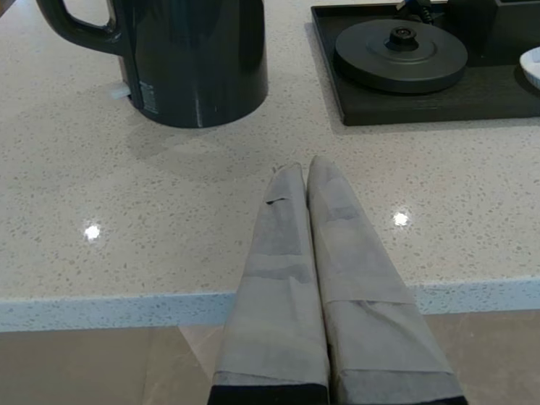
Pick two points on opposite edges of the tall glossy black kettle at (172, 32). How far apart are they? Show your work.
Physical size ≈ 16.7 cm
Edges: (56, 32), (263, 32)
Size in pixels = 263 - 56 = 207 px
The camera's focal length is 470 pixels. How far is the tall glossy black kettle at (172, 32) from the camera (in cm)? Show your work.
Depth = focal length · physical size / size in pixels = 470 · 16.7 / 207 = 37.9 cm
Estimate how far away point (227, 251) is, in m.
0.337
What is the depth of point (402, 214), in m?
0.360
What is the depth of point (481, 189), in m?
0.379
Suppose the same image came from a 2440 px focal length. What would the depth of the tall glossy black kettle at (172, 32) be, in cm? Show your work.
Depth = focal length · physical size / size in pixels = 2440 · 16.7 / 207 = 196.9 cm
